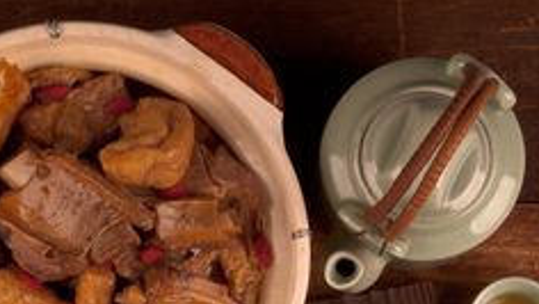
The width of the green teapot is 5 inches.
